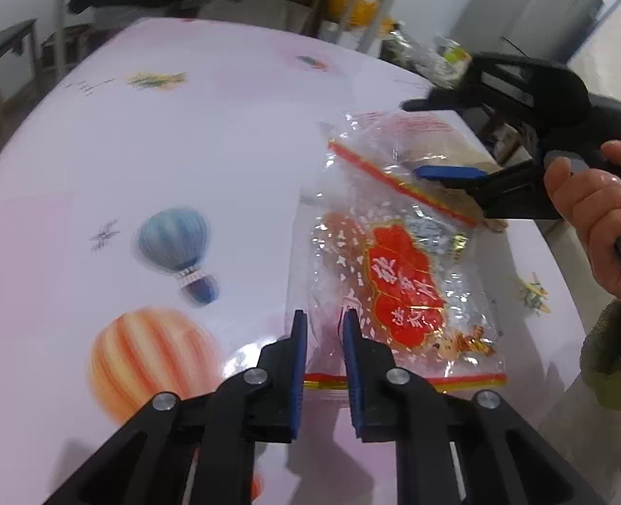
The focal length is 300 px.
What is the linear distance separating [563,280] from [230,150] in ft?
1.306

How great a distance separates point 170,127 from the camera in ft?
0.646

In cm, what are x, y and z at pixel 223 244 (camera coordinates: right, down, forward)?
(-4.7, -0.4, 15.6)

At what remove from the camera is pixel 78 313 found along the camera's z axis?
0.107 metres

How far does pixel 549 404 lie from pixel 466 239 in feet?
0.539

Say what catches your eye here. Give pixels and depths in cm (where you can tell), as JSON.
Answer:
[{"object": "clear plastic bag", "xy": [396, 272]}, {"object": "balloon-print tablecloth", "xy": [176, 142], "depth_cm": 19.0}]

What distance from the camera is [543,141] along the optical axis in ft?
0.493

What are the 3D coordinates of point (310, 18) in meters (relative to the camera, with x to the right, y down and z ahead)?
(-0.013, -1.151, 1.122)

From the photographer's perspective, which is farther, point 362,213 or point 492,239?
point 492,239

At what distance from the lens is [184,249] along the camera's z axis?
0.479ft

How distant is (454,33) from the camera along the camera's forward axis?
1.541m

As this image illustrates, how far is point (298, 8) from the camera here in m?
1.040

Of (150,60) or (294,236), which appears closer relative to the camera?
(294,236)

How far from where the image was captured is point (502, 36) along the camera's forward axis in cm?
113.3

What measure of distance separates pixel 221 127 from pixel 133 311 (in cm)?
15.8

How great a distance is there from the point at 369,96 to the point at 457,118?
21.6 centimetres

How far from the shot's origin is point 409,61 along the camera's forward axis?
130.1cm

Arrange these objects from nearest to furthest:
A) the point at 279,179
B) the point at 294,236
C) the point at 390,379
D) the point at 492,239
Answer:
the point at 390,379 → the point at 294,236 → the point at 279,179 → the point at 492,239
